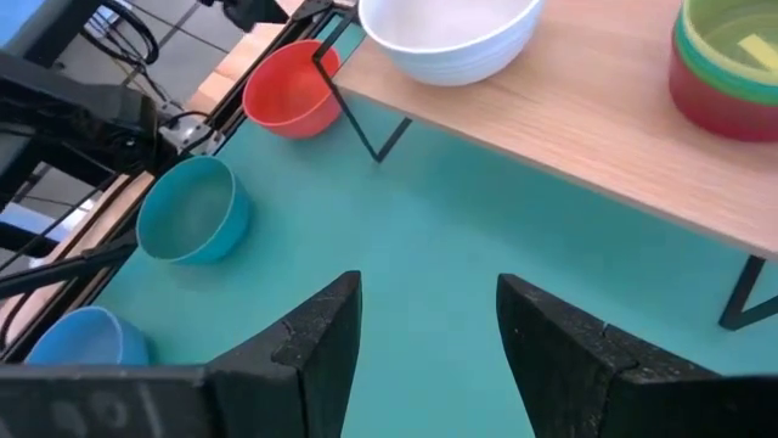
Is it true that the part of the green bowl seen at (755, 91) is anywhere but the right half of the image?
No
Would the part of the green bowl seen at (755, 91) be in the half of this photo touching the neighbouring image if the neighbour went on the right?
Yes
